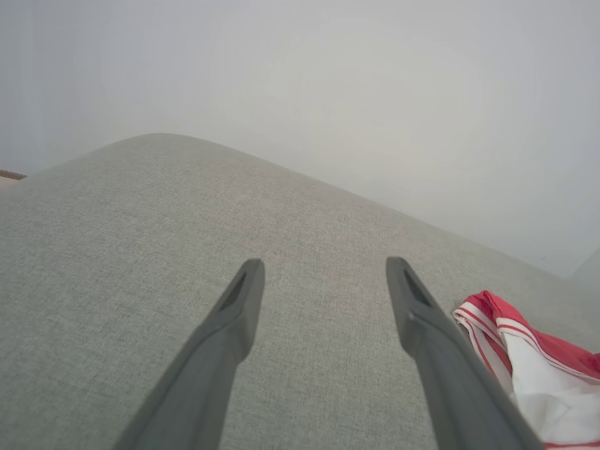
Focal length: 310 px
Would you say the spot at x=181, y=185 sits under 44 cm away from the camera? yes
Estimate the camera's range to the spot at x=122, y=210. 29.4 cm
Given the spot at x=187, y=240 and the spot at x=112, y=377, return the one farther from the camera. the spot at x=187, y=240
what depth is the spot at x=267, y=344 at 21.8 cm
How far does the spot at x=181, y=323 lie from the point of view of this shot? 21.8 cm
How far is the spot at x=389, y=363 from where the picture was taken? 22.4 cm
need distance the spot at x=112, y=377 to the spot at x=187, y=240 11.8 cm
